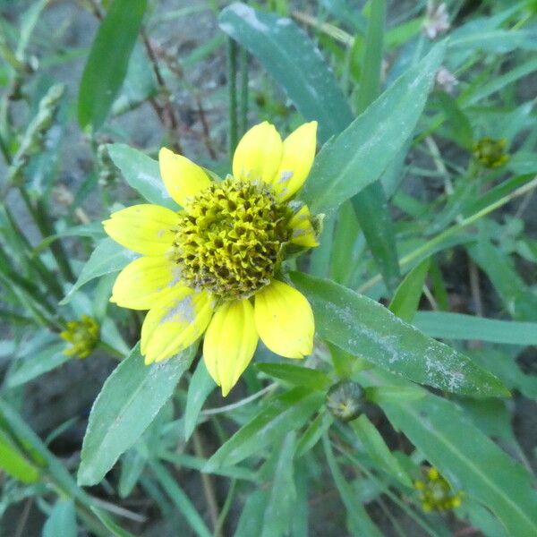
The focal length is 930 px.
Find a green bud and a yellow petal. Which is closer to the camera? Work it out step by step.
Green bud: at (81, 336), depth ≈ 18.8 cm
Yellow petal: at (230, 343), depth ≈ 13.6 cm
Comparison: 13.6 < 18.8
Closer: yellow petal
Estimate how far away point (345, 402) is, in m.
0.151
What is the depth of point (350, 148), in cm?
14.2
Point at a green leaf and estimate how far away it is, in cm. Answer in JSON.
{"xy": [391, 341], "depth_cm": 12.9}
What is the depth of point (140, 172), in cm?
15.2
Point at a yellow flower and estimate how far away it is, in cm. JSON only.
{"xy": [221, 256], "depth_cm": 13.6}
